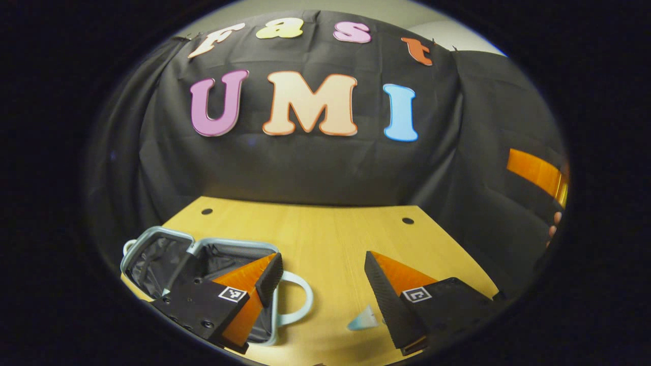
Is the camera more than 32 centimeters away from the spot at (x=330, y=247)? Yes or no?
Yes.
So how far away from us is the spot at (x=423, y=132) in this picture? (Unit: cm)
58.5 centimeters.
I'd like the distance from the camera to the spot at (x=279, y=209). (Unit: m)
0.646 meters.
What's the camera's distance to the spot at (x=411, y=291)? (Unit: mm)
65 millimeters.
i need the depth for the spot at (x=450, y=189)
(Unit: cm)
61.0 centimeters.
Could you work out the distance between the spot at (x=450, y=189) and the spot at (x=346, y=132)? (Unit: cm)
58.1 centimeters.
